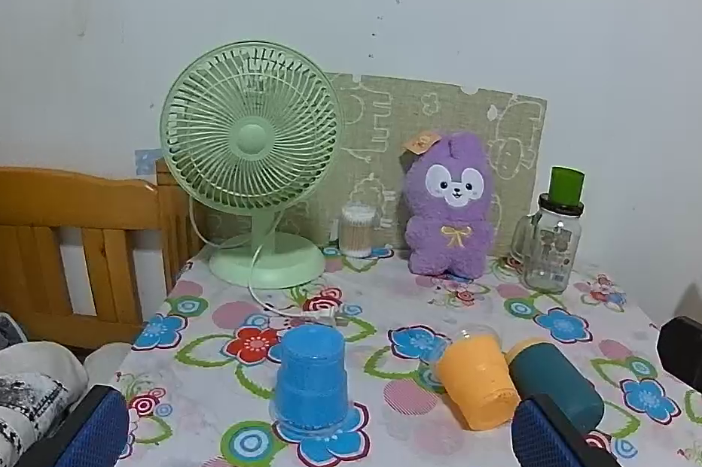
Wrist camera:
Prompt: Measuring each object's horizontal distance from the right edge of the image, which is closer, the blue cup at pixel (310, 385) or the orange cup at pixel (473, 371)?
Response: the orange cup

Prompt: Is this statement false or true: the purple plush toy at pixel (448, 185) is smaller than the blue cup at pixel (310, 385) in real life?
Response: false

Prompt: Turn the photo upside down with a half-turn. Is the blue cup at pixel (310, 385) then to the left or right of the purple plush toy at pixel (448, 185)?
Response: right

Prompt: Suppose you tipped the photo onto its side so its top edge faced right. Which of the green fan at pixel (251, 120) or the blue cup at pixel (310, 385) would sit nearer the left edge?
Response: the blue cup

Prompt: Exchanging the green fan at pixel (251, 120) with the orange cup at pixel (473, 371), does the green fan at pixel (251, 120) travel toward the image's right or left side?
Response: right

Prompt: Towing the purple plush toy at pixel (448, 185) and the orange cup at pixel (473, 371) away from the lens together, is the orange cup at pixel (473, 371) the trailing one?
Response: yes

